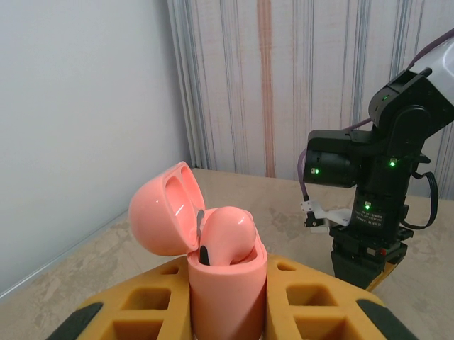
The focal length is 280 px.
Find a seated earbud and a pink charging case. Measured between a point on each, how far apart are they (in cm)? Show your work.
Seated earbud: pixel (229, 233), depth ≈ 7.5 cm
Pink charging case: pixel (228, 293), depth ≈ 6.8 cm
Difference in the image plane ≈ 1.3 cm
Depth difference = 7.5 - 6.8 = 0.7 cm
Distance = √(difference in the image plane² + depth difference²) = √(1.3² + 0.7²) = 1.5 cm
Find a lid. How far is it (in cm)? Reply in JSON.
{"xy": [164, 208], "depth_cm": 7.2}
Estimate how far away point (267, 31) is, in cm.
69.7
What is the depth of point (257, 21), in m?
0.699
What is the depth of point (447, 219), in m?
0.520
